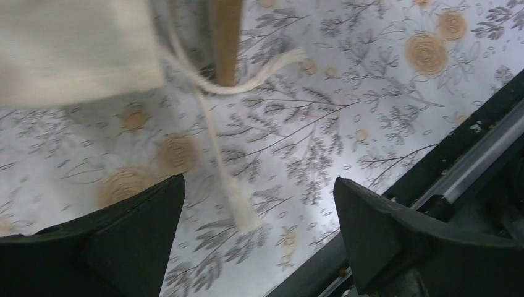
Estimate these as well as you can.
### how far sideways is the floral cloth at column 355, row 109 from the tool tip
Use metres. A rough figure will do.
Looks like 0.07 m right.

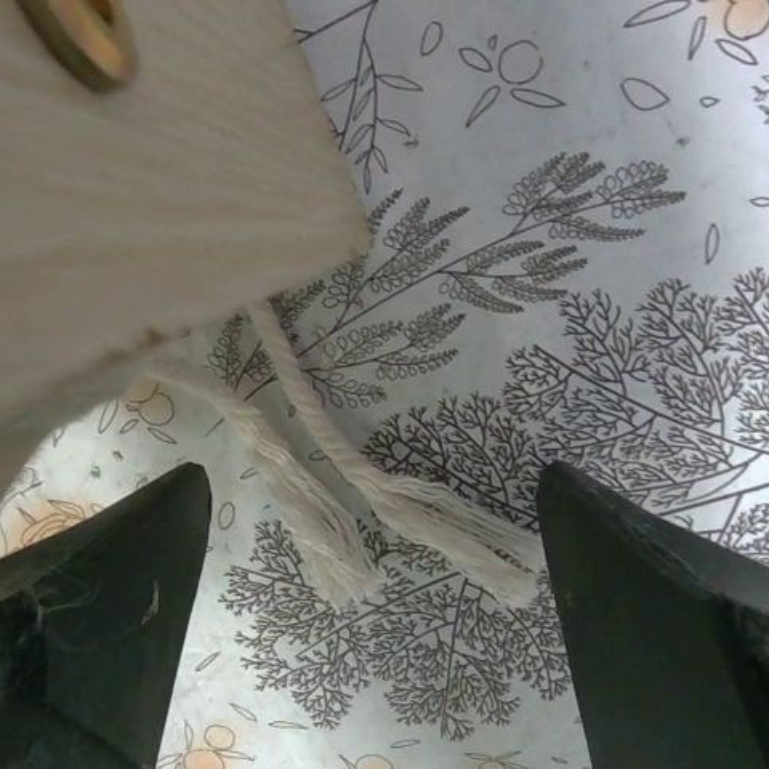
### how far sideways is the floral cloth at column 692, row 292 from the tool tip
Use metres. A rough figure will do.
Looks like 0.06 m right.

